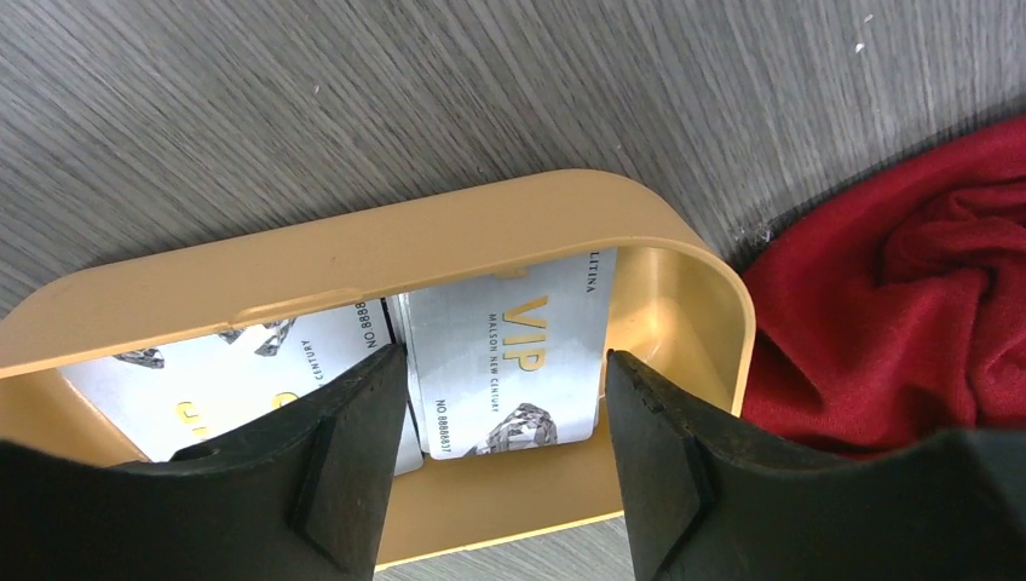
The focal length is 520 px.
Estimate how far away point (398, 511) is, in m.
0.166
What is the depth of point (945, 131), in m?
0.148
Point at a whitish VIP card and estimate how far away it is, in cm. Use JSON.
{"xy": [507, 329], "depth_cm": 14.1}
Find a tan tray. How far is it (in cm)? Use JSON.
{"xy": [197, 291], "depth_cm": 11.0}
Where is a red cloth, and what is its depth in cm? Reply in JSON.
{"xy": [885, 283], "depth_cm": 15.1}
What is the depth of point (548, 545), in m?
0.250
